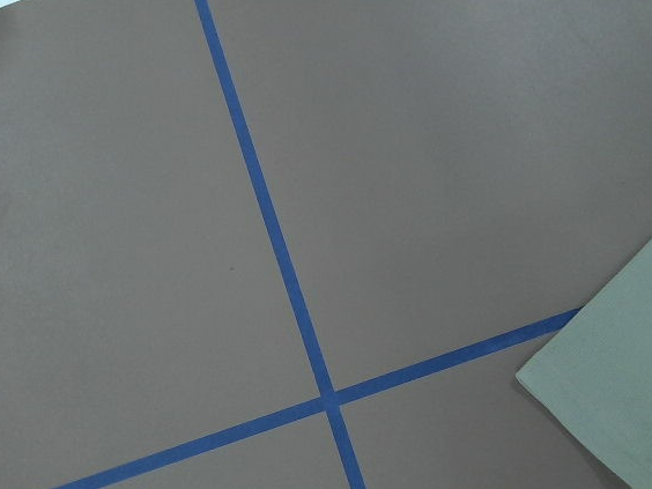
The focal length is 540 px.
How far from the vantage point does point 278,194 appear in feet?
1.340

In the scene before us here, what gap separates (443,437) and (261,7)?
362 millimetres

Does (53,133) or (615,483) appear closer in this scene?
(615,483)

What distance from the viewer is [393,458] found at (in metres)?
0.362

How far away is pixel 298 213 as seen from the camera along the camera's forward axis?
0.404 metres

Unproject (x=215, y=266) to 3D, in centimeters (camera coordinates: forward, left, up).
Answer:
(39.8, 8.2, -1.6)

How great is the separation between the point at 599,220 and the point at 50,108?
1.421ft

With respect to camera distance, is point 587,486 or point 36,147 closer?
point 587,486

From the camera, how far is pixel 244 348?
15.07 inches

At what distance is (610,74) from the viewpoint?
0.420 meters

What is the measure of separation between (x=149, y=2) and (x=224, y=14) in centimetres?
6.5

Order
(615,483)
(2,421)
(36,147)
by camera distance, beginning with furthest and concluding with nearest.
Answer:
(36,147) → (2,421) → (615,483)

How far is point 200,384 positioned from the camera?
0.378 m

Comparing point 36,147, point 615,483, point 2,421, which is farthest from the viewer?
point 36,147

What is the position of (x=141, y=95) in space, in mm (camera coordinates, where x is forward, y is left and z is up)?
(433, 148, 120)

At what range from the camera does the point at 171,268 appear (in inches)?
15.69

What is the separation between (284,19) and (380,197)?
0.560ft

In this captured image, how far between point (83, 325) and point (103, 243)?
2.46 inches

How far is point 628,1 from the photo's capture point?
1.422 feet

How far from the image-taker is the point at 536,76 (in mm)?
422

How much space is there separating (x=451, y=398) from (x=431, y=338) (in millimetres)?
43

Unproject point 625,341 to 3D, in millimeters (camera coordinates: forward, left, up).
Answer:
(372, -207, -67)
